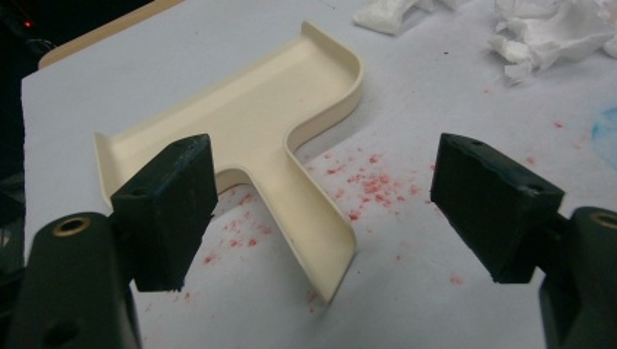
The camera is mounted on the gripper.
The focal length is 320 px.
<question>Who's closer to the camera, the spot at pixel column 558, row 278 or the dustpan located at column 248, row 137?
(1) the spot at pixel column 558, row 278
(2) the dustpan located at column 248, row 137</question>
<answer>(1)</answer>
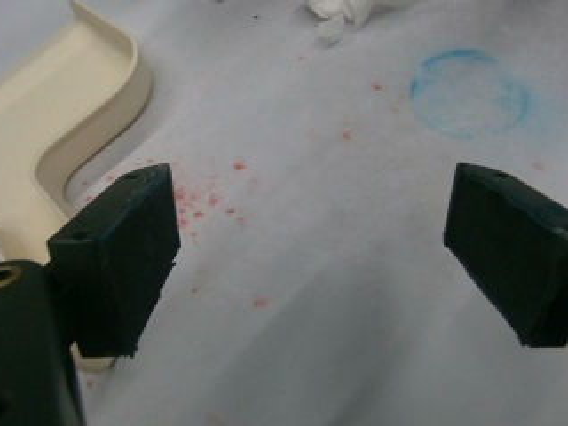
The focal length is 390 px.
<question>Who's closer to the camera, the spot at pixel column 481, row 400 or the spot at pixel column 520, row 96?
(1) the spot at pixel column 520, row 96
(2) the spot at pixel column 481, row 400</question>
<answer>(2)</answer>
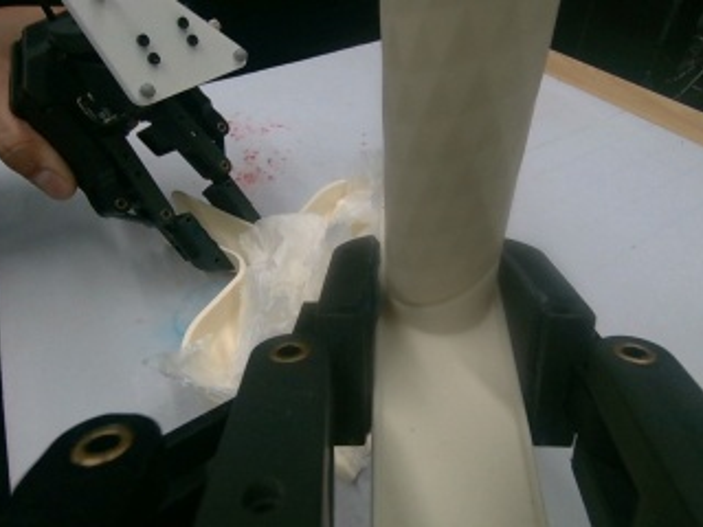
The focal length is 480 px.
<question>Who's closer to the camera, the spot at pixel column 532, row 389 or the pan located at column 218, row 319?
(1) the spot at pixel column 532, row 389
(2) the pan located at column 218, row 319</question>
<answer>(1)</answer>
